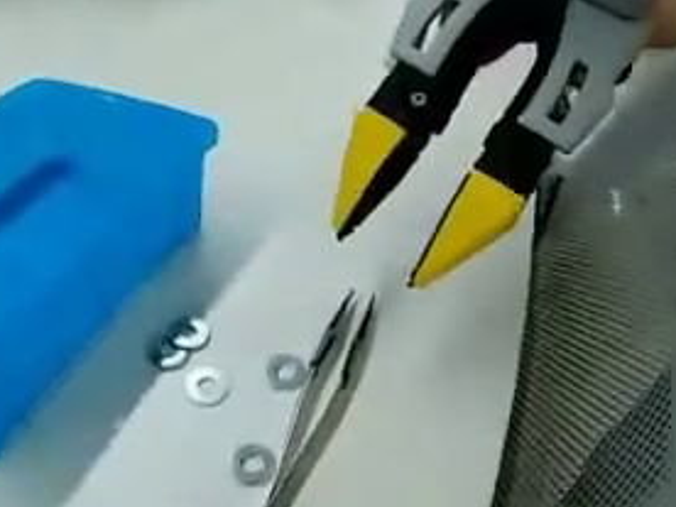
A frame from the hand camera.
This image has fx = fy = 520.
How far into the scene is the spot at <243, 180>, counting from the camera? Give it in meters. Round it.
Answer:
Roughly 0.27 meters.
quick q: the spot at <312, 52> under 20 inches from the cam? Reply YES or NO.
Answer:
YES
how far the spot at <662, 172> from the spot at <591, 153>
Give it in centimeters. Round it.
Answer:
It's about 6 centimeters.
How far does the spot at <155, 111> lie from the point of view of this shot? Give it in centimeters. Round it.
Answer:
Around 22 centimeters.
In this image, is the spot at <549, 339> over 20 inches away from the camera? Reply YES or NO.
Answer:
NO
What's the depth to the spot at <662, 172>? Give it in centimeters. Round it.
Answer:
I'd estimate 24 centimeters.
